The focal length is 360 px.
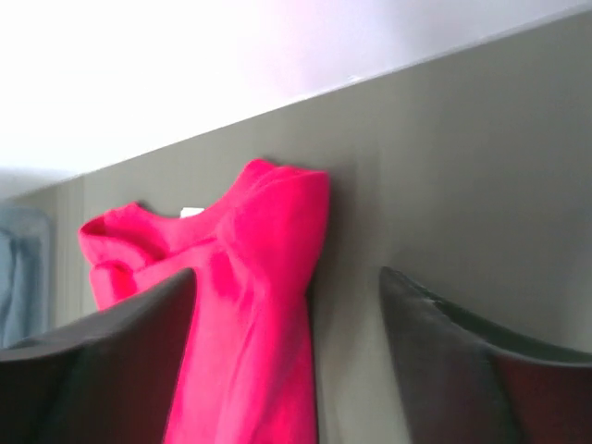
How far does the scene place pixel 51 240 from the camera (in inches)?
16.28

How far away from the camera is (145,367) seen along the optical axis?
0.312 feet

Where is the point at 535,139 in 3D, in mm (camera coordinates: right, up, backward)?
(79, 28, -118)

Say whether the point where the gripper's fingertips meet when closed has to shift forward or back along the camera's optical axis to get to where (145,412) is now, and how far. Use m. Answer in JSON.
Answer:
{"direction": "back", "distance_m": 0.054}

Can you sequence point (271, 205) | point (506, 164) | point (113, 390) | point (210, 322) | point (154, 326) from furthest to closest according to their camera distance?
point (210, 322) → point (271, 205) → point (506, 164) → point (154, 326) → point (113, 390)

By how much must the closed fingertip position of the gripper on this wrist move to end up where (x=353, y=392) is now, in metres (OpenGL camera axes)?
(0.029, -0.052, -0.007)

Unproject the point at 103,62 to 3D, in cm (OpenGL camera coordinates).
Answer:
(-8.3, 7.0, -15.4)

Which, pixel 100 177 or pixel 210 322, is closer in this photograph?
pixel 210 322

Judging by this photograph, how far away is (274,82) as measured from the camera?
17.0cm

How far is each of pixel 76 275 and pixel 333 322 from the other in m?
0.31

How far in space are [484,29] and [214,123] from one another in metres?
0.15

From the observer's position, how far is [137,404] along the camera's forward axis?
0.297 feet

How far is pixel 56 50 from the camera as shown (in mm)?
146

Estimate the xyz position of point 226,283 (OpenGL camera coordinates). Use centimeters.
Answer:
(-3.8, -3.1, -19.6)

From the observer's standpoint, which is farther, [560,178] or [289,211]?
[289,211]

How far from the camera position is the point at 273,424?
0.15m

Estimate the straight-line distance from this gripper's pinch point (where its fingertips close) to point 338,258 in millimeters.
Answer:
29

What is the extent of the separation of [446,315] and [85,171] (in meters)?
0.37

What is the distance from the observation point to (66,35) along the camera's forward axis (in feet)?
0.44

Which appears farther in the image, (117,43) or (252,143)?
(252,143)

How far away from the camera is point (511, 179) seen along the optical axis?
0.398ft

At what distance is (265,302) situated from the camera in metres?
0.15

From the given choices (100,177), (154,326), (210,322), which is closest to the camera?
(154,326)

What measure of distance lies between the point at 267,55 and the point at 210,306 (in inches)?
5.29

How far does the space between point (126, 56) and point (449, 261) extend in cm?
15.2

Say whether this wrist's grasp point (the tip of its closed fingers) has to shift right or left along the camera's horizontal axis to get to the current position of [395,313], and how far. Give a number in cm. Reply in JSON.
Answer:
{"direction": "right", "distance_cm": 3.8}

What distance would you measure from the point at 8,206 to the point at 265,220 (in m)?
0.48
